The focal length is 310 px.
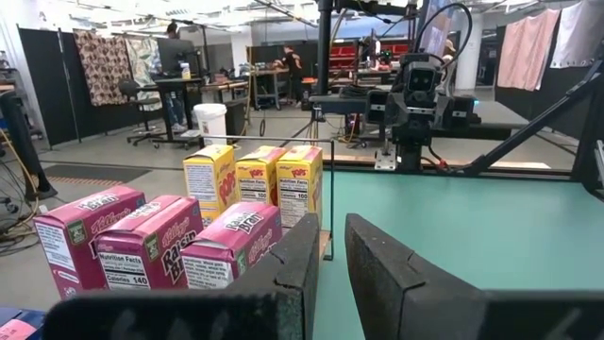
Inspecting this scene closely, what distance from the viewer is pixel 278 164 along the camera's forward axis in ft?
1.189

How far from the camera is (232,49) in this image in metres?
5.463

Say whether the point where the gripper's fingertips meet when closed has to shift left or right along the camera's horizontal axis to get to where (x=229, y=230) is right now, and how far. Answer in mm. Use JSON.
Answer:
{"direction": "left", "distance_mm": 60}

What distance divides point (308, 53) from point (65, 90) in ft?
13.163

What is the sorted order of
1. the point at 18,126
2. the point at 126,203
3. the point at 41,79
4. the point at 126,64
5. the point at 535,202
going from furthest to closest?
the point at 126,64 > the point at 41,79 > the point at 18,126 > the point at 535,202 > the point at 126,203

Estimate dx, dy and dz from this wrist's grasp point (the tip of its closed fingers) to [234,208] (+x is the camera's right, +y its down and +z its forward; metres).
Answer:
(-0.064, 0.008, 0.126)

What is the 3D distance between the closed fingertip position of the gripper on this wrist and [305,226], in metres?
0.020

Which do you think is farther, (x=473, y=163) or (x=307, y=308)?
(x=473, y=163)

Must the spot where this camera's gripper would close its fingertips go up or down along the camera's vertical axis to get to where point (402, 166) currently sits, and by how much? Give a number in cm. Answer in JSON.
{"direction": "up", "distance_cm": 3.4}

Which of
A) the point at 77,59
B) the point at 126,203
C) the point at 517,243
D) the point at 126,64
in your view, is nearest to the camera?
the point at 126,203

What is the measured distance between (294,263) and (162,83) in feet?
15.596

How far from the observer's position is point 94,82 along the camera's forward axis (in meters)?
4.969

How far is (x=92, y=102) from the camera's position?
4984mm

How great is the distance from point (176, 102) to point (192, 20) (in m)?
1.635

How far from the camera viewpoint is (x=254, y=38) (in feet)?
18.022

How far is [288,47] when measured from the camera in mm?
5565

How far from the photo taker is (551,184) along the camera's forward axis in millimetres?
663

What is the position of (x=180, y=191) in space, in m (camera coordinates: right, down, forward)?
(-1.213, 0.180, 2.983)

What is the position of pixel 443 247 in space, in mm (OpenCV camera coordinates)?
(212, 115, 466)

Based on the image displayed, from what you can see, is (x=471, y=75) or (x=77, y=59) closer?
(x=77, y=59)

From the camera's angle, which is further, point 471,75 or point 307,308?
point 471,75

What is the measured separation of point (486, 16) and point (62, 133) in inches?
300.30

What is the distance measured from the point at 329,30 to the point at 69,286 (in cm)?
119.2

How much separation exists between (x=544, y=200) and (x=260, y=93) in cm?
567.5

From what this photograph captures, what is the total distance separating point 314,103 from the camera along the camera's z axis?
1.251 metres

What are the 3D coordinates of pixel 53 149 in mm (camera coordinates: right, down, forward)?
(-3867, -356, 4648)

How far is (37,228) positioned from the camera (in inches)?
9.65
